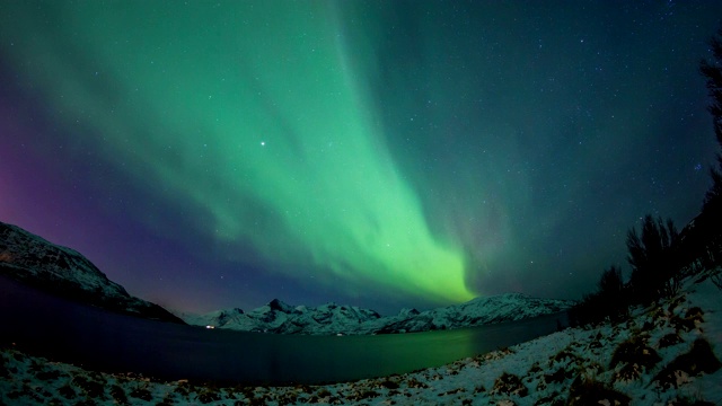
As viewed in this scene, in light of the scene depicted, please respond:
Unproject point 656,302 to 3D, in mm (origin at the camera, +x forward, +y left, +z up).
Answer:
(15352, -15216, -5150)

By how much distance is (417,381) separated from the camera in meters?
18.5

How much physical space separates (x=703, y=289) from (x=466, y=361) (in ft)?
67.6

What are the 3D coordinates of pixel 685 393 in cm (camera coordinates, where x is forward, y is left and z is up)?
(557, -607, -356)

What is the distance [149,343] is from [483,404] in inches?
3550

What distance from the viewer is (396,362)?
205 ft

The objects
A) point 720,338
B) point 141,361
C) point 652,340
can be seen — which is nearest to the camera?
point 720,338

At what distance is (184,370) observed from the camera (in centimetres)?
4281

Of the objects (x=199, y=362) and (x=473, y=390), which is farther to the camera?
(x=199, y=362)

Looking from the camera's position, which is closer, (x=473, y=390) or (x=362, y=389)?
(x=473, y=390)

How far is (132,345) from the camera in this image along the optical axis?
63.0 metres

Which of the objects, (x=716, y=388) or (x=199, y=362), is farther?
(x=199, y=362)

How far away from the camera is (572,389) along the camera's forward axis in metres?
7.69

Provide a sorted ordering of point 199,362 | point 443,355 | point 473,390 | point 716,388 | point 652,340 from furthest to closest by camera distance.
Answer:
point 443,355
point 199,362
point 473,390
point 652,340
point 716,388

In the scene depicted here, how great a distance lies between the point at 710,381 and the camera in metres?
5.49

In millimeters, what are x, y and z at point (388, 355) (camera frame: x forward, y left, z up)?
(79375, -7371, -40767)

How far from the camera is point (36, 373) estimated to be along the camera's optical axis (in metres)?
12.7

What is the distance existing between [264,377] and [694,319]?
46.9 meters

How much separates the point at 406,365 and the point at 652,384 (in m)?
55.5

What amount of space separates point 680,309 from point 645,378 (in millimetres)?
4478

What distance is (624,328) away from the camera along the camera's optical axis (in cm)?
1337

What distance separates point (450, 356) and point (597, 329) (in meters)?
50.6

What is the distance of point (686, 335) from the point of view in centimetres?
743
